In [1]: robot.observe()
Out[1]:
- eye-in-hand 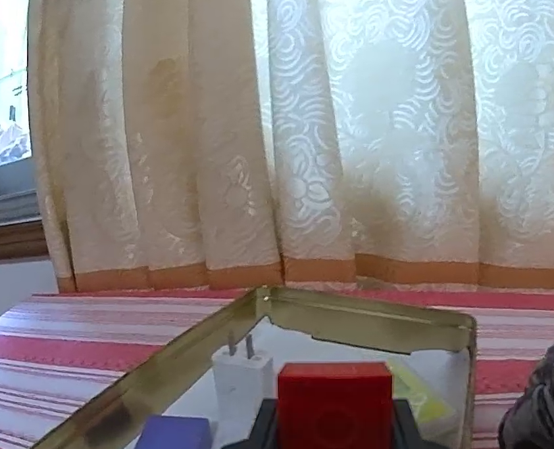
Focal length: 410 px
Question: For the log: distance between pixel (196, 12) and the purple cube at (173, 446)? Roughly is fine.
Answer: Approximately 43 centimetres.

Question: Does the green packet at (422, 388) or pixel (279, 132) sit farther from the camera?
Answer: Looks like pixel (279, 132).

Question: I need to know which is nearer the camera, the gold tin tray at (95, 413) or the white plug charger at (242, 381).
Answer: Should be the gold tin tray.

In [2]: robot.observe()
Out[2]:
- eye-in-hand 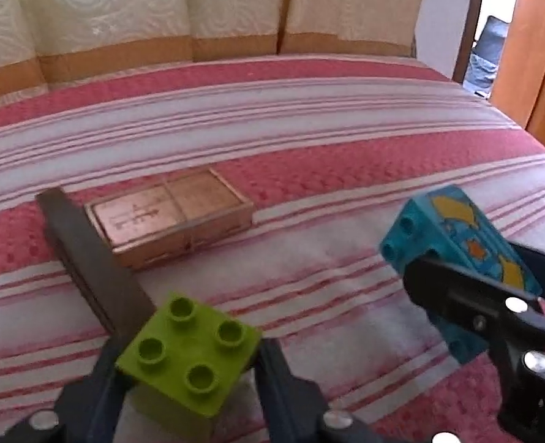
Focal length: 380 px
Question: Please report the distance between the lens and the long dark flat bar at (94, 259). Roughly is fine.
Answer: Close to 13 centimetres.

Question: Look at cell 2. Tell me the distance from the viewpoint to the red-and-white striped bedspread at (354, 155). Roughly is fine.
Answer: 26 centimetres or so.

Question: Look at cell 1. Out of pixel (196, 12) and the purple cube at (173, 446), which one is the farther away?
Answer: pixel (196, 12)

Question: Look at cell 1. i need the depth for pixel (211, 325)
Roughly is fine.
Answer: That's 30 centimetres.

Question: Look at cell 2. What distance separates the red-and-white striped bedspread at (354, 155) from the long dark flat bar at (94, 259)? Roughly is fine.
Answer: It comes to 19 centimetres.

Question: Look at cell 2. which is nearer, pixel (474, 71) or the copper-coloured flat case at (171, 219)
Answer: The copper-coloured flat case at (171, 219) sits closer.

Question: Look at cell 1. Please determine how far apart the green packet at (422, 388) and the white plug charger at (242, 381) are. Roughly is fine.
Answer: Somewhere around 11 centimetres.

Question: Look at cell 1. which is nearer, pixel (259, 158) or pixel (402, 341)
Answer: Pixel (402, 341) is closest.

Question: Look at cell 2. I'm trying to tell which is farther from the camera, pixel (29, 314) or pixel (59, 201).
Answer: It would be pixel (59, 201).

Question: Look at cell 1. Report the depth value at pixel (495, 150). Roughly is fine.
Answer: Around 44 centimetres.

